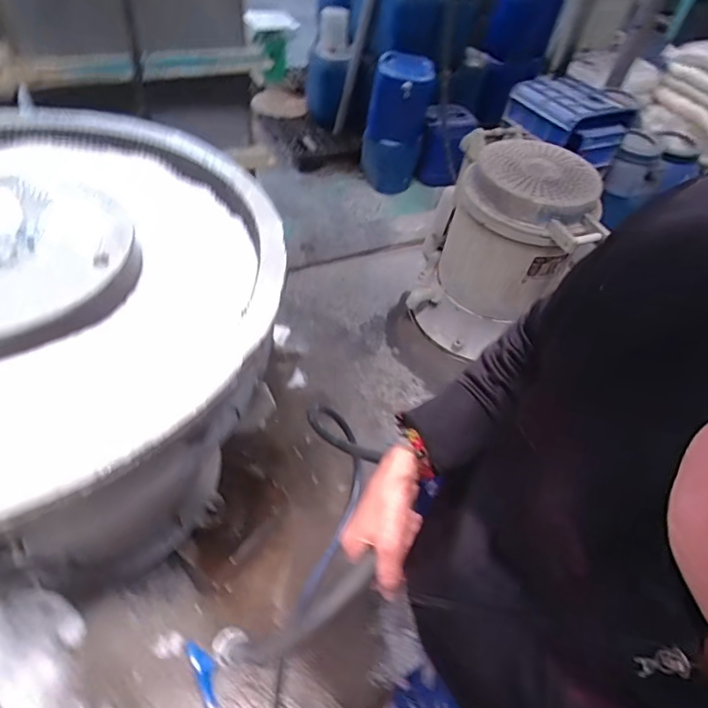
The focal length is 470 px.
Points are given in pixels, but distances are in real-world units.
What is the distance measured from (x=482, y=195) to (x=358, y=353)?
0.739 meters

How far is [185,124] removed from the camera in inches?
72.86

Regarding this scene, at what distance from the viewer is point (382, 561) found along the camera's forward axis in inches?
16.21

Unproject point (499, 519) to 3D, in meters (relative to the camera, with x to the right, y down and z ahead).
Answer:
(0.100, 0.114, 0.325)

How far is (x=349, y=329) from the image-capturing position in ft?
6.231

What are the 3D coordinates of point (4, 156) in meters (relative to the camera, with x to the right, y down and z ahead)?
(-0.785, -0.443, 1.055)

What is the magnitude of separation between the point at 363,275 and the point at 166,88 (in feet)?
3.501

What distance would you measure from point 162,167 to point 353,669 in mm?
1318

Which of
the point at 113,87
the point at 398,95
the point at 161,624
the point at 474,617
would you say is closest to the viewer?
the point at 474,617

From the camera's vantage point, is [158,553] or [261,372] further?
[158,553]

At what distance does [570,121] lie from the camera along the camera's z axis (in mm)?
2098

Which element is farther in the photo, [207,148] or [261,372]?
[207,148]

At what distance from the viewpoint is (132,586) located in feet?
4.114

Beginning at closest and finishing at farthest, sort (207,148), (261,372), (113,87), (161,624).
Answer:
(261,372) < (207,148) < (161,624) < (113,87)

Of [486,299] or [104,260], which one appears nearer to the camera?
[104,260]

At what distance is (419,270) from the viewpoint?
222.4 centimetres

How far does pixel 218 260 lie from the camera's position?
1.031 metres

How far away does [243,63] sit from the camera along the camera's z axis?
1799 millimetres

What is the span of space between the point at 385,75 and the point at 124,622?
8.670 ft

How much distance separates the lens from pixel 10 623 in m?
1.164

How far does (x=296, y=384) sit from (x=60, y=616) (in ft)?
3.110

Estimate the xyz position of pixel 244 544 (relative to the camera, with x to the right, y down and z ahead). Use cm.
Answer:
(-31.4, 54.3, 134.4)

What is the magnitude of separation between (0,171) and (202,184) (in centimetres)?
43.9
